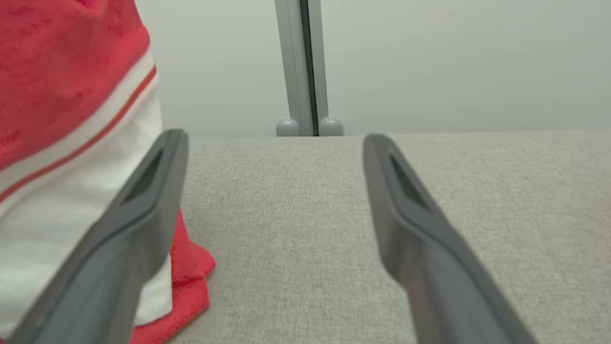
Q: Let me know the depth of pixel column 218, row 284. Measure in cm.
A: 26.8 centimeters.
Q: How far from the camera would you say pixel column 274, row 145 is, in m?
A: 0.435 meters.
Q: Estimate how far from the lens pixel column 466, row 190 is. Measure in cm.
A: 33.0 centimeters.
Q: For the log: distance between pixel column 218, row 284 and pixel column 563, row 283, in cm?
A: 19.0 centimeters.
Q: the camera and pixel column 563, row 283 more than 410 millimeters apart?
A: No.
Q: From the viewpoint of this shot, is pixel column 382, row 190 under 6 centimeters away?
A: No.
